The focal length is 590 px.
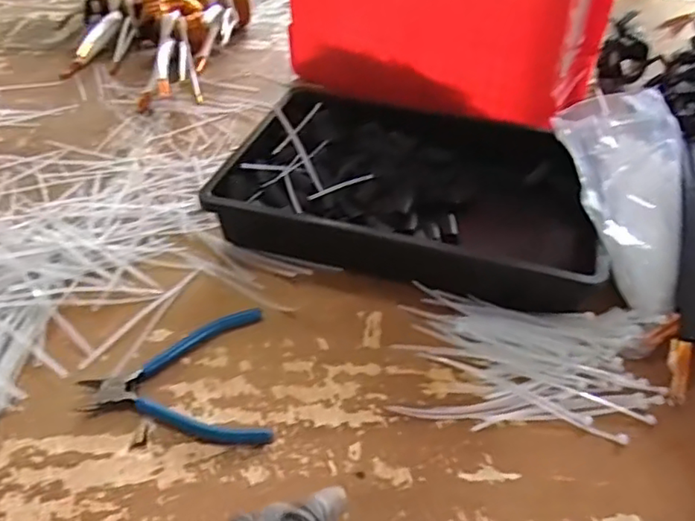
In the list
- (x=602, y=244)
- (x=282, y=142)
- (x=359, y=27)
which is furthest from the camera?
(x=359, y=27)

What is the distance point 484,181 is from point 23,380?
0.476 meters

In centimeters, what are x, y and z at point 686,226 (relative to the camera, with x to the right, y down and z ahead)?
(31.7, -3.2, 52.8)

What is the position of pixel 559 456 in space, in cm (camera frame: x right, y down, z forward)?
(15.6, 14.4, 42.2)

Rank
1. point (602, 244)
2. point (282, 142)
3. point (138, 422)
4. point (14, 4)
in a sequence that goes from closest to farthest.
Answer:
point (138, 422)
point (602, 244)
point (282, 142)
point (14, 4)

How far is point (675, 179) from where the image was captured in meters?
0.559

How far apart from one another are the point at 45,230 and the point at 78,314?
11.0cm

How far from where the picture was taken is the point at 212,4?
2.972 ft

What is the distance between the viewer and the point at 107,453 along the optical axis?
0.431m

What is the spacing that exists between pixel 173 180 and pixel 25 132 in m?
0.216

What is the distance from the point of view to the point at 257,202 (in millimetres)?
585

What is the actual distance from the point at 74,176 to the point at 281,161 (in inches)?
9.14

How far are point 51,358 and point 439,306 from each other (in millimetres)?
321

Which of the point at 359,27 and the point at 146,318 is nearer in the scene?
the point at 146,318

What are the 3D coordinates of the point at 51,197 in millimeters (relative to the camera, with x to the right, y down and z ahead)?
(-309, -66, 646)

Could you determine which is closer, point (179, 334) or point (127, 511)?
point (127, 511)

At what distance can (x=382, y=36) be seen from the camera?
75.0 cm

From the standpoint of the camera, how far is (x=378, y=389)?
47.0 centimetres

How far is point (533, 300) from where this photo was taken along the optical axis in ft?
1.666

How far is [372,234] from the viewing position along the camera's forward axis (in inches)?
21.13

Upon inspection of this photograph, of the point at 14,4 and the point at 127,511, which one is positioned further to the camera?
the point at 14,4

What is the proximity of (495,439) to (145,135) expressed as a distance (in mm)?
547

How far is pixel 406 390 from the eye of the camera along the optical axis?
0.470m
